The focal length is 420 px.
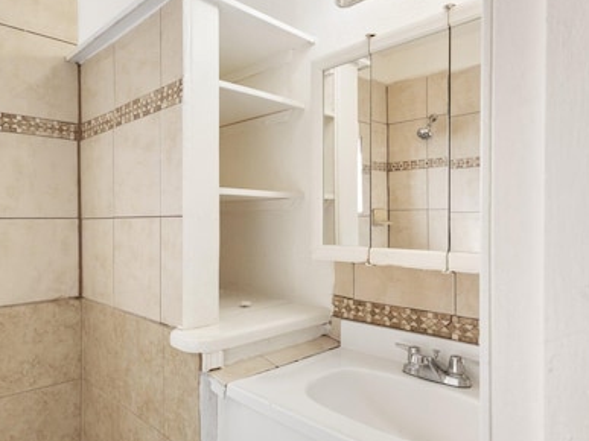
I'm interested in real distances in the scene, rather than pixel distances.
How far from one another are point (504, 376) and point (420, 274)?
0.84 m

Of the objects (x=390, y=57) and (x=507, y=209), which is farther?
(x=390, y=57)

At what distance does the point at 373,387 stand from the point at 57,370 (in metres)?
1.17

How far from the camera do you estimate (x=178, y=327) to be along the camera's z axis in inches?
43.9

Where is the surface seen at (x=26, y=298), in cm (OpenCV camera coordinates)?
(-99, 29, 142)

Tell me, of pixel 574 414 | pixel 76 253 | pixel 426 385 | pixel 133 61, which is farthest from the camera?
pixel 76 253

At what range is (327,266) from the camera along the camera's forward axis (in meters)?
1.42

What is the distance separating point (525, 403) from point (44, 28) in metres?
1.83

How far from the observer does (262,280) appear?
163 centimetres

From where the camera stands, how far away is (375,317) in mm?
1290

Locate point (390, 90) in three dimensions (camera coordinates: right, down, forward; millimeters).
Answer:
(258, -363, 1221)

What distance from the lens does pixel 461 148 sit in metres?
1.10

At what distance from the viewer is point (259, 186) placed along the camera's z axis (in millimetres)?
1625

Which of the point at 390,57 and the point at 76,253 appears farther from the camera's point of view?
the point at 76,253

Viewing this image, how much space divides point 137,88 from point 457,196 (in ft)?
3.20

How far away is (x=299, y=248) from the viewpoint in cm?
151

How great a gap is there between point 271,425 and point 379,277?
0.54 metres

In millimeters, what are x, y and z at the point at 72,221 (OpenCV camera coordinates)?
(-881, 3, 1553)

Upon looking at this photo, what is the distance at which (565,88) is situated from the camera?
0.36 meters

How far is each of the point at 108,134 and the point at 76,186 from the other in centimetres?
32

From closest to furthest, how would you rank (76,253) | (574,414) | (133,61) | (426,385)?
1. (574,414)
2. (426,385)
3. (133,61)
4. (76,253)

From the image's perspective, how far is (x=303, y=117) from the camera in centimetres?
148
